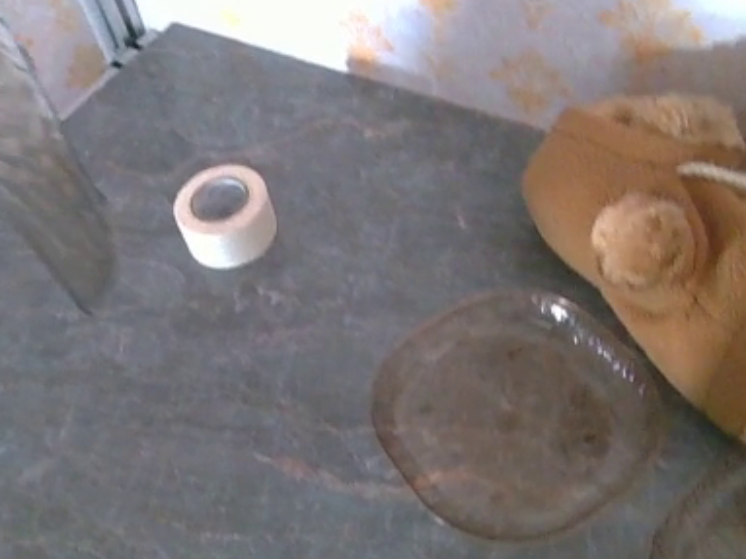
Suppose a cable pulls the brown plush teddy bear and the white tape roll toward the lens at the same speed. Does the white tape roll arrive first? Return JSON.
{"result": "no"}
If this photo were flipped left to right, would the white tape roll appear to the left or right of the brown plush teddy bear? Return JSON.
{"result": "right"}
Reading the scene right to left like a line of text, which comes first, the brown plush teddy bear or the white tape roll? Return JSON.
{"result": "the brown plush teddy bear"}
